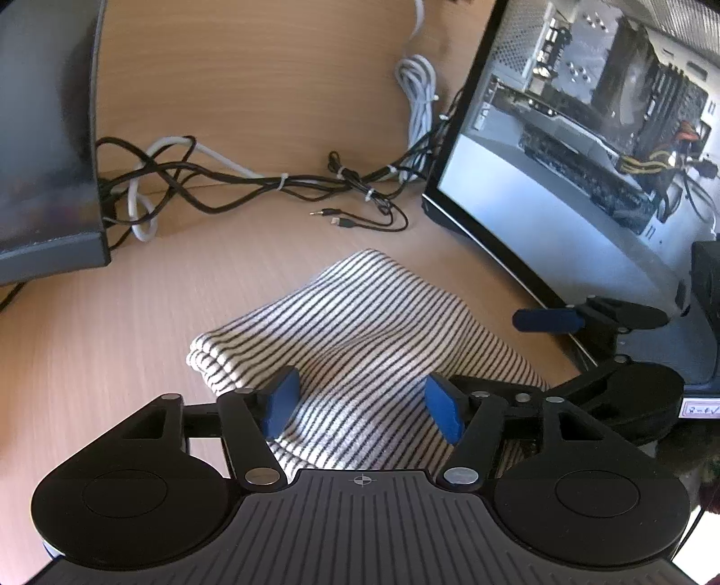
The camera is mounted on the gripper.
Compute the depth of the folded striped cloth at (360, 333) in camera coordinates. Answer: 16.4 cm.
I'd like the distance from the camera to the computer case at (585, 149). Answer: 24.5 cm.
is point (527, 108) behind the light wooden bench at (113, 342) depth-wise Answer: Yes.
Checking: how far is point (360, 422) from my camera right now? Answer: 13.3 cm.
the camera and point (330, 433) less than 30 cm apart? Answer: Yes.
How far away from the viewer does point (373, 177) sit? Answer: 41.7 cm.
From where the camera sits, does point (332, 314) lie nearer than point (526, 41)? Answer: Yes.
